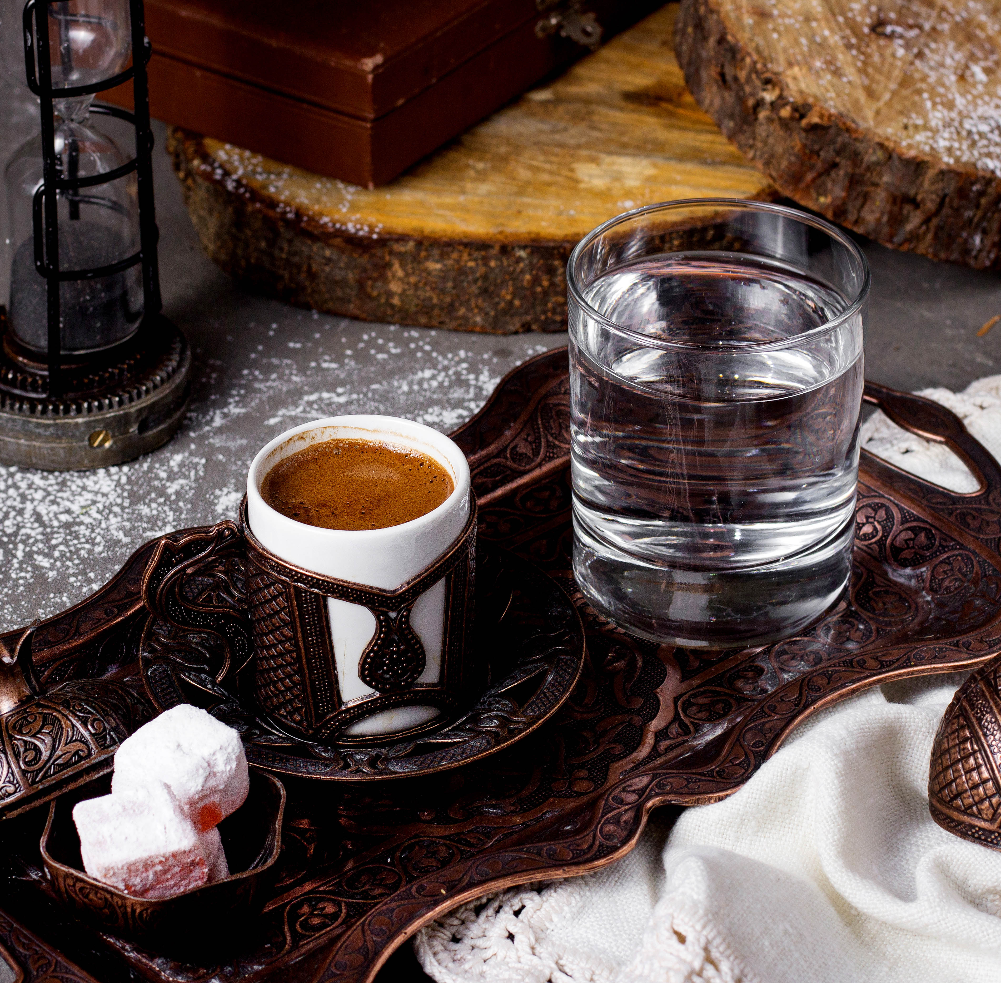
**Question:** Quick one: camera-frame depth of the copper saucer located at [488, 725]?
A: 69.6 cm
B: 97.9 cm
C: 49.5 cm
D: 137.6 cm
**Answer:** C

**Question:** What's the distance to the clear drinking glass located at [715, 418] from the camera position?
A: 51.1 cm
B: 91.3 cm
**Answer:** A

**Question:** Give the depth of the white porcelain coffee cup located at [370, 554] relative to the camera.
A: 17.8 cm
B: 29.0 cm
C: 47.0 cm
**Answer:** C

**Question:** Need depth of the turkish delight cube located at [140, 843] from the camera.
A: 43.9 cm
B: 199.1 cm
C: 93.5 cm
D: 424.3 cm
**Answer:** A

